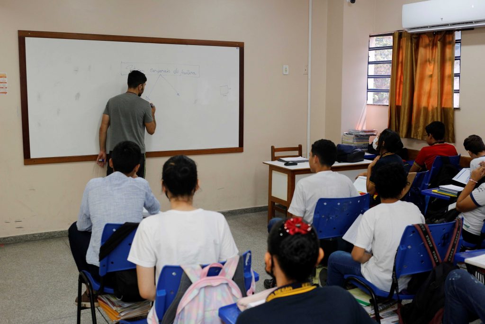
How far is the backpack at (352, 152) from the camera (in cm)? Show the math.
Edge pixels: (336, 152), (365, 153)
Real span ≈ 31.7 cm
Span in the image = sqrt((365 - 336)^2 + (153 - 152)^2) = 29 px
Focal length ≈ 490 px
Depth = focal length * real span / span in the image = 490 * 31.7 / 29 = 535.6 cm
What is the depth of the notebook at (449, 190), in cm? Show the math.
Edge pixels: (439, 186), (461, 191)
Real span ≈ 18.2 cm
Span in the image = sqrt((461 - 439)^2 + (191 - 186)^2) = 23 px
Depth = focal length * real span / span in the image = 490 * 18.2 / 23 = 387.7 cm
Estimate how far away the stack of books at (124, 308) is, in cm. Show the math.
Edge pixels: (97, 300), (150, 309)
Real span ≈ 27.2 cm
Span in the image = sqrt((150 - 97)^2 + (309 - 300)^2) = 54 px
Depth = focal length * real span / span in the image = 490 * 27.2 / 54 = 246.8 cm
